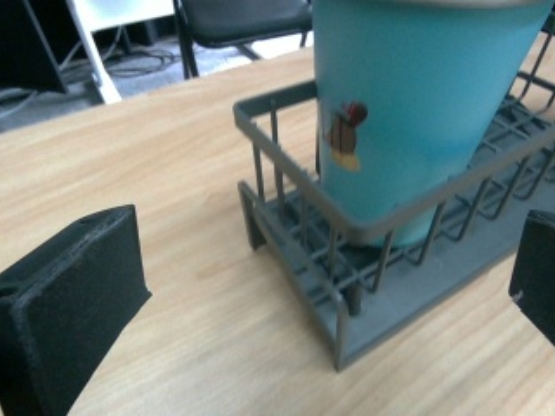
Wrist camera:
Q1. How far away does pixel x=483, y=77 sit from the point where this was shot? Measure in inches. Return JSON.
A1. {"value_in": 4.3}

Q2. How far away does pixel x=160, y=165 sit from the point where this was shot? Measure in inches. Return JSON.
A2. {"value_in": 12.0}

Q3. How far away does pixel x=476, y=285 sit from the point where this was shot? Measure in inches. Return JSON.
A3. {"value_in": 8.4}

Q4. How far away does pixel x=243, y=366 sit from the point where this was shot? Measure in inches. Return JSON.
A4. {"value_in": 7.4}

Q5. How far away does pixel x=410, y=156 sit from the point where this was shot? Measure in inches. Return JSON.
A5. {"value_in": 5.2}

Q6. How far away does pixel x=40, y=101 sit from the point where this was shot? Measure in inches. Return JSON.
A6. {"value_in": 64.8}

